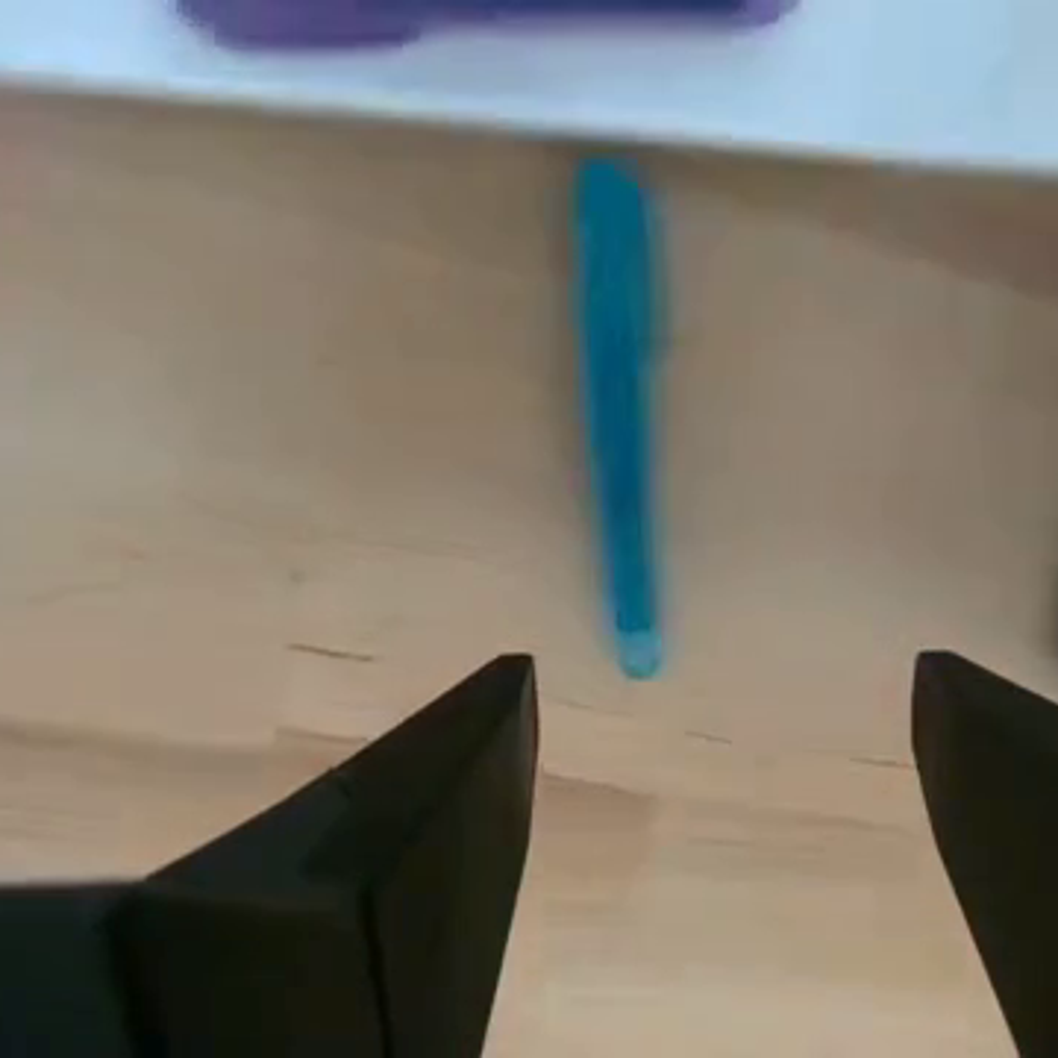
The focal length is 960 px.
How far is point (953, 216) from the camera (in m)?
0.170
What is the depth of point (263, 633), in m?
0.168
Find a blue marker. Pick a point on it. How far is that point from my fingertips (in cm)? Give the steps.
Where the fingertips would meet: at (733, 704), depth ≈ 11.0 cm
Blue marker: at (615, 298), depth ≈ 15.8 cm
Ahead = object depth − fingertip depth = 15.8 − 11.0 = 4.8 cm
Right of the fingertips ≈ -1.5 cm
Down from the fingertips ≈ -5.9 cm
Distance = √(ahead² + right² + down²) = √(4.8² + (-1.5)² + (-5.9)²) = 7.8 cm
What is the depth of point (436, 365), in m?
0.160
